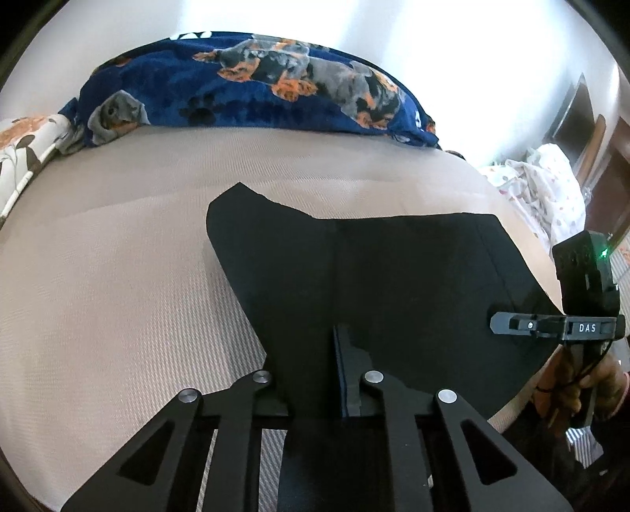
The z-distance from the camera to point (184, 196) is 22.6 cm.
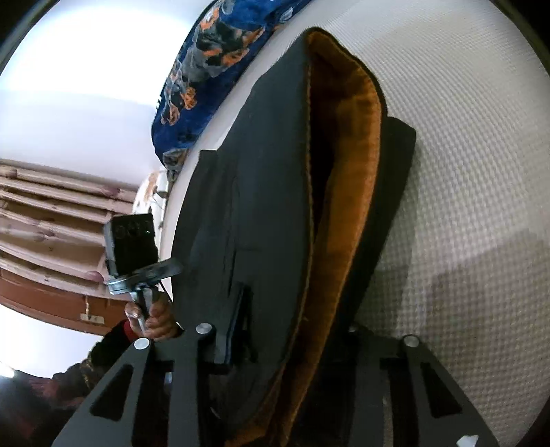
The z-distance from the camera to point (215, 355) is 6.7 cm.
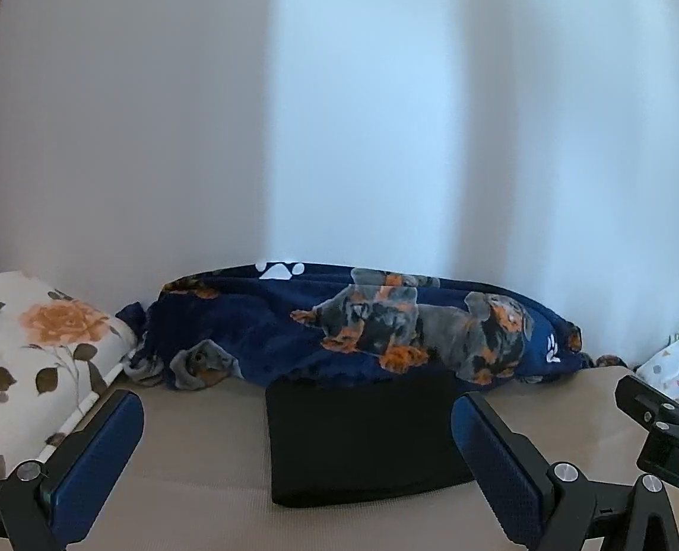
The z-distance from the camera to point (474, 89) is 61.2 cm.
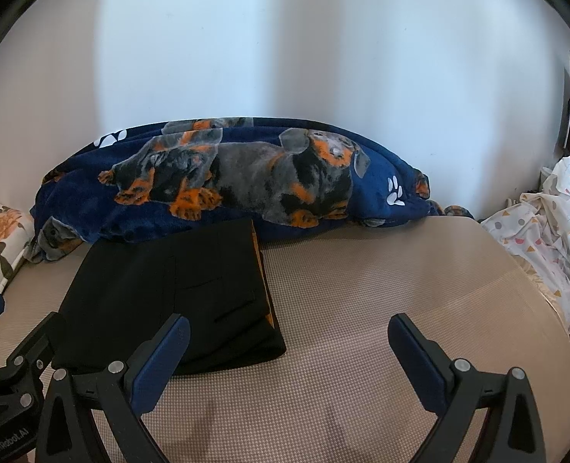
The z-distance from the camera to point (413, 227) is 43.7 cm.
